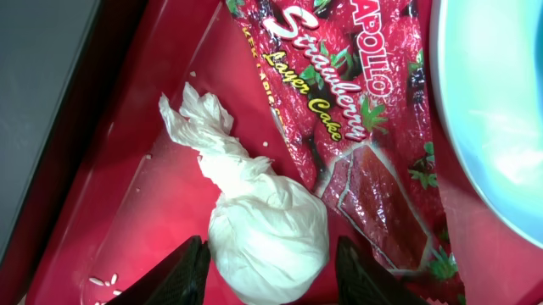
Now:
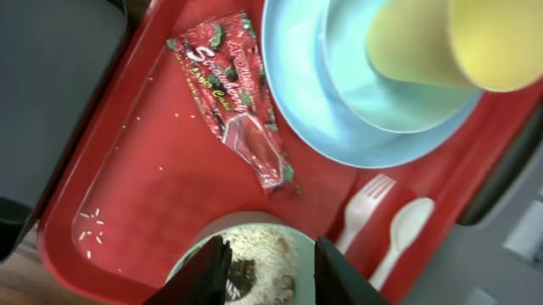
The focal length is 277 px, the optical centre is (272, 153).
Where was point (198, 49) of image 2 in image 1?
[287, 12]
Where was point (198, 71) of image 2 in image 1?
[282, 59]
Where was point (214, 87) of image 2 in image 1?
[312, 93]
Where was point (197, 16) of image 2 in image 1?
out of view
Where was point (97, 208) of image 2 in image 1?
[114, 275]
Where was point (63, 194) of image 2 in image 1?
[54, 263]
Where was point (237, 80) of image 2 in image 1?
[359, 78]
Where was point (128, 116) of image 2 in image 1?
[156, 139]
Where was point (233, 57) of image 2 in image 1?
[357, 28]
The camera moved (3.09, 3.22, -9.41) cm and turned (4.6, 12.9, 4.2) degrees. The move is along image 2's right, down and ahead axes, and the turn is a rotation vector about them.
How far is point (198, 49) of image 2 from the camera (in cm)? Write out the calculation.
Match in image 1: (287, 12)
Lens distortion: small
Without the rotation = (287, 12) rotated by (-4.6, -12.9, -4.2) degrees = (215, 38)
Disparity in x = 215 − 198 = 17 px
Pixels from centre = 215 − 272 = -57 px
Depth = (focal length × move right − pixels from centre × move ahead) ÷ disparity = (277 × 3.09 − (-57) × (-9.41)) ÷ 17 = (855.93 − 536.37) ÷ 17 = 319.56 ÷ 17 = 18.8 cm
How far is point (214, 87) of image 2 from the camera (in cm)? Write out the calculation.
Match in image 1: (312, 93)
Lens distortion: small
Without the rotation = (312, 93) rotated by (-4.6, -12.9, -4.2) degrees = (246, 116)
Disparity in x = 246 − 214 = 32 px
Pixels from centre = 246 − 272 = -26 px
Depth = (focal length × move right − pixels from centre × move ahead) ÷ disparity = (277 × 3.09 − (-26) × (-9.41)) ÷ 32 = (855.93 − 244.66) ÷ 32 = 611.27 ÷ 32 = 19.1 cm
